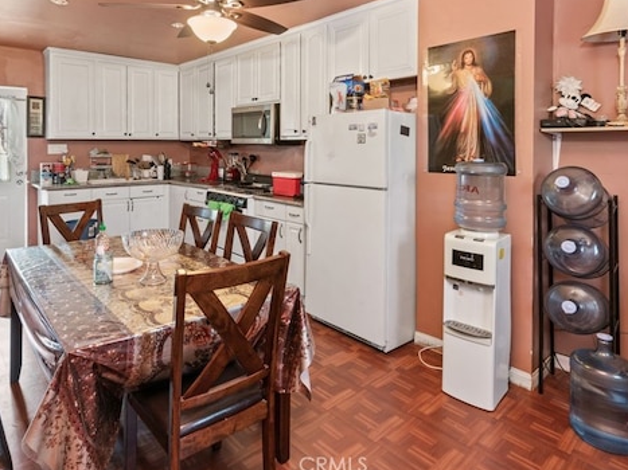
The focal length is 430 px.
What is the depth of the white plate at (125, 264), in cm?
214.8
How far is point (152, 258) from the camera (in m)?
1.982
